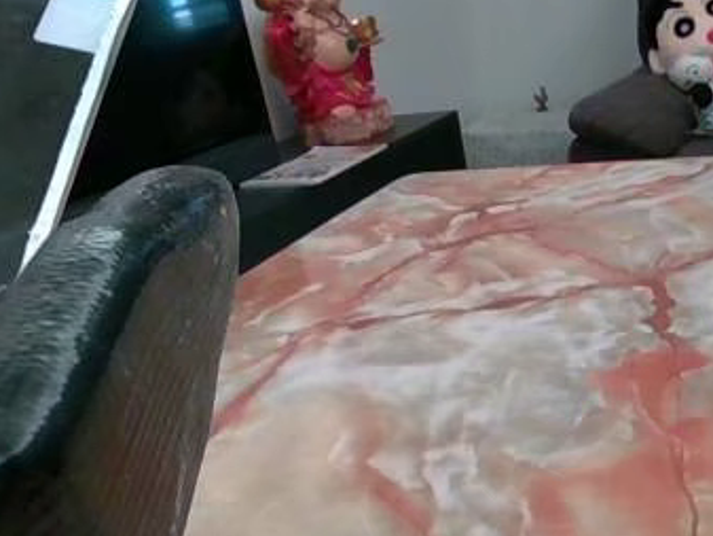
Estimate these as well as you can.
Which object, the point at (595, 342) or the point at (587, 221), has more distance to the camera? Answer in a sentence. The more distant is the point at (587, 221).
distance camera the point at (333, 371)
I need it in inches. Answer in a sentence. It's about 19.6 inches away.
Tell me if the point at (273, 488) is beyond 30 inches from the camera. True or false? False
What distance separates the point at (413, 456) from the point at (333, 371), in inches? Tell me briefly. 4.6 inches or so.
Estimate the distance from the camera to the point at (582, 278). I need it in inches. Tell me briefly. Maybe 21.6 inches.
Guess how far the point at (87, 371) is from the lens. I need it in inches. Tell me briefly. Maybe 2.4 inches.
Not the pixel distance, the real one: how far is the point at (587, 221) from the point at (87, 371), in inches? Tell me briefly. Looks like 24.7 inches.
